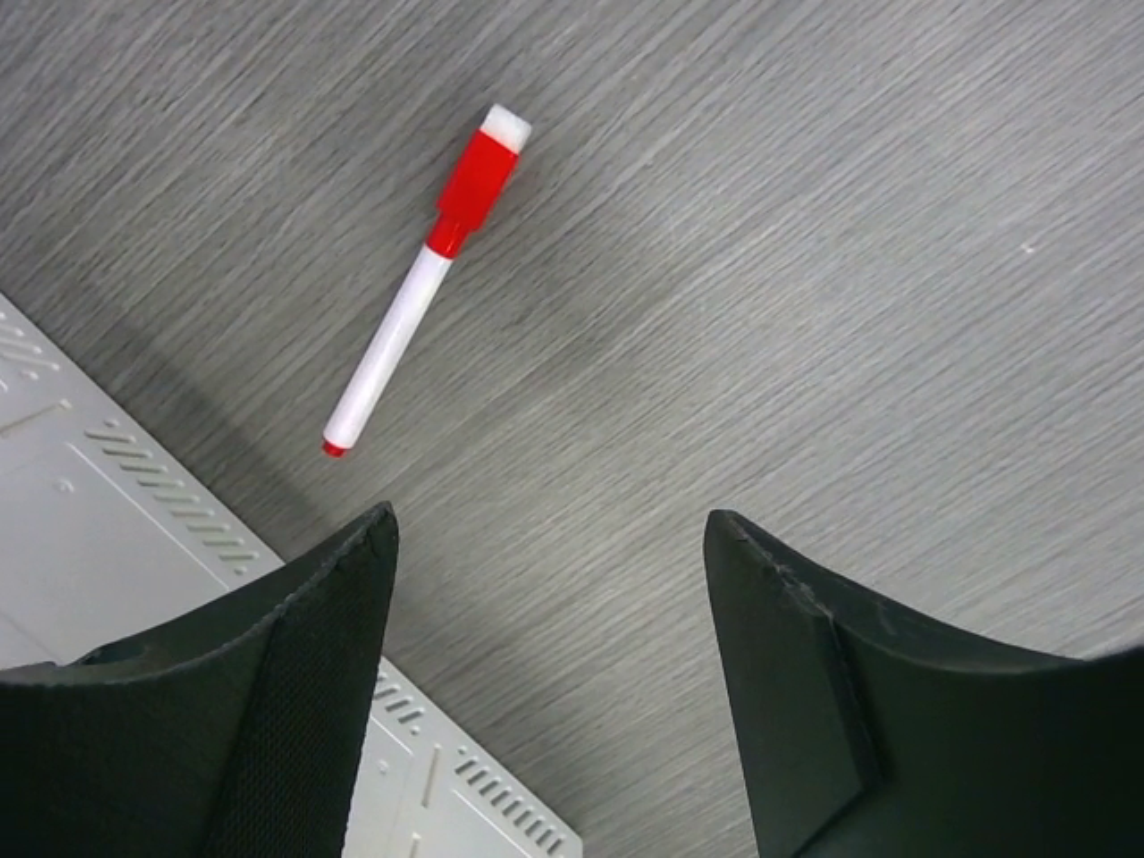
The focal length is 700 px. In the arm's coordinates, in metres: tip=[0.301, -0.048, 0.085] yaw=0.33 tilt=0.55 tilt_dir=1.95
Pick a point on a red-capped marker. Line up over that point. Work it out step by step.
Red-capped marker: at (420, 301)
Going straight down, the gripper lands at: (567, 416)
Gap right in the picture ≈ -0.040 m
Gap up in the picture ≈ 0.037 m
Picture right, in the arm's axes = (cos(yaw), sin(yaw)) = (cos(0.33), sin(0.33)) = (0.946, 0.324)
Picture up, in the arm's axes = (-sin(yaw), cos(yaw)) = (-0.324, 0.946)
Move = gap right × picture right + gap up × picture up = -0.040 × (0.946, 0.324) + 0.037 × (-0.324, 0.946) = (-0.050, 0.022) m
Goal = tip + move = (0.301, -0.048) + (-0.050, 0.022) = (0.251, -0.026) m
Distance to move = √((-0.050)² + 0.022²) = 0.055 m
Lined up already (within 0.02 m)? 0.055 ≥ 0.02, so no
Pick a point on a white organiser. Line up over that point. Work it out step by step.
White organiser: at (72, 483)
Going straight down, the gripper lands at: (567, 416)
Gap right in the picture ≈ -0.130 m
Gap up in the picture ≈ -0.007 m
Picture right, in the arm's axes = (cos(yaw), sin(yaw)) = (cos(0.33), sin(0.33)) = (0.946, 0.324)
Picture up, in the arm's axes = (-sin(yaw), cos(yaw)) = (-0.324, 0.946)
Move = gap right × picture right + gap up × picture up = -0.130 × (0.946, 0.324) + (-0.007) × (-0.324, 0.946) = (-0.121, -0.049) m
Goal = tip + move = (0.301, -0.048) + (-0.121, -0.049) = (0.180, -0.097) m
Distance to move = √((-0.121)² + (-0.049)²) = 0.131 m
Lined up already (within 0.02 m)? 0.131 ≥ 0.02, so no
